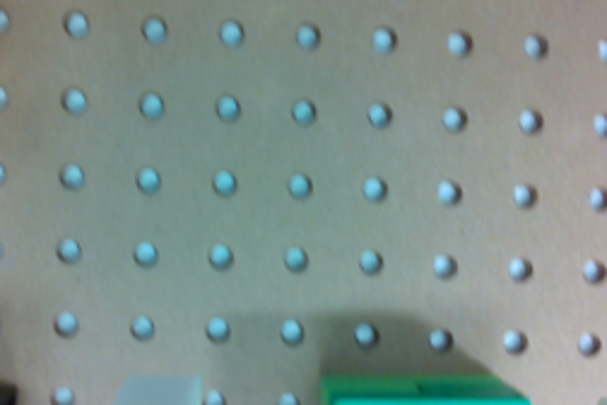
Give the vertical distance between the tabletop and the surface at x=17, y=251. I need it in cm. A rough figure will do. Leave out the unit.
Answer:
0
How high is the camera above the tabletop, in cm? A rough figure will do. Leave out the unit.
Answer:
24
